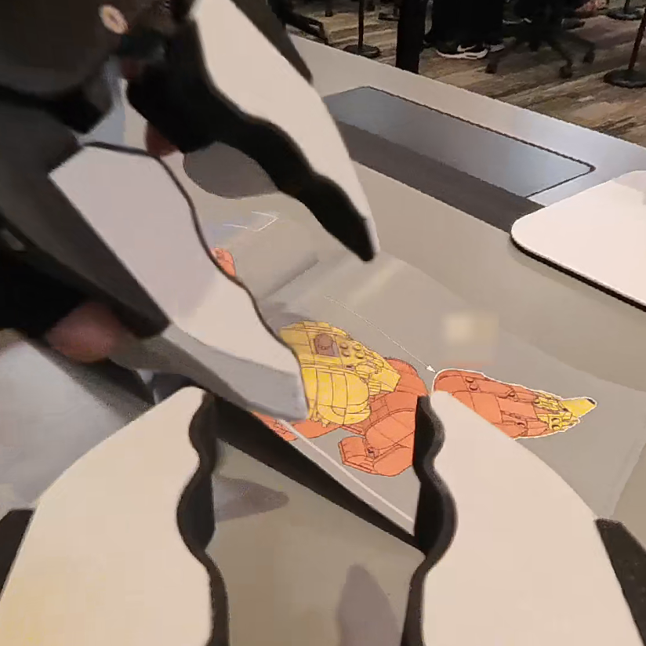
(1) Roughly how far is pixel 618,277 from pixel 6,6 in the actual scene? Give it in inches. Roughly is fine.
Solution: Around 12 in, point to point.
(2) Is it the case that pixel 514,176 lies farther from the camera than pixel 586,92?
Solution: No
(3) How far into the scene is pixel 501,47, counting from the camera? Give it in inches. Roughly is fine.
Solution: Roughly 163 in from the viewpoint.
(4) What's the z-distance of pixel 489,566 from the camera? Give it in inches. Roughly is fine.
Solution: Close to 3 in.
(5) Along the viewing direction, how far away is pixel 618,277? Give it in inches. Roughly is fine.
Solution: 14 in.
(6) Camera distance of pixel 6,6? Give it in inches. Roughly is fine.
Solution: It's 5 in away.
